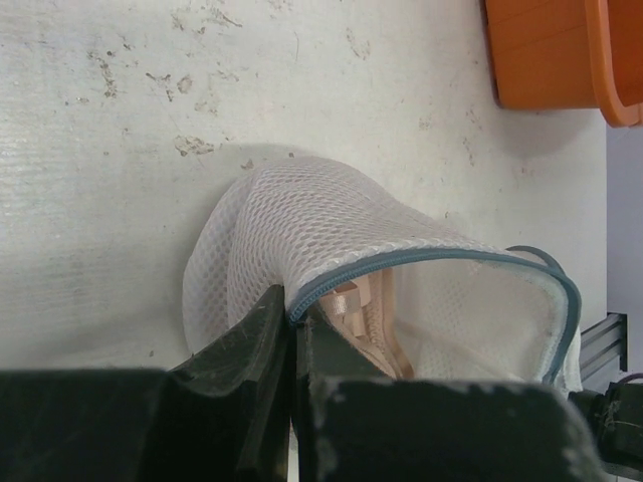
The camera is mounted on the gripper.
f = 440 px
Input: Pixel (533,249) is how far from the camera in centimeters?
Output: I'd say 49.3cm.
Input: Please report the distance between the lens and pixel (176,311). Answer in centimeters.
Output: Roughly 22.8cm from the viewpoint.
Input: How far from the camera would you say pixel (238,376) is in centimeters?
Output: 7.4cm, roughly.
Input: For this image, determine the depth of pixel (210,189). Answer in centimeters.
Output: 24.0cm, roughly.
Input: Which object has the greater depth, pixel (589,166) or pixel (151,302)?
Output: The more distant is pixel (589,166).
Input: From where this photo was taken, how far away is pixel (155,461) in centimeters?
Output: Roughly 3.5cm from the viewpoint.
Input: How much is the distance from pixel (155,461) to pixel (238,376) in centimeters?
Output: Just about 4.0cm.
